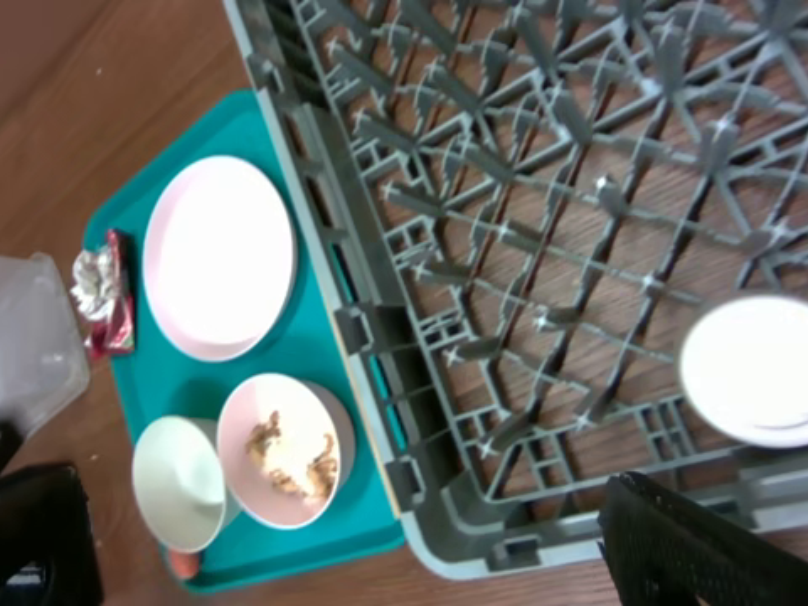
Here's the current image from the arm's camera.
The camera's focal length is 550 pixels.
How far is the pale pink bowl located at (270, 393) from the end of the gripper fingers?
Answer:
roughly 37.3 cm
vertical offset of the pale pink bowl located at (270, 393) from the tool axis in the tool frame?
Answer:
down 19.1 cm
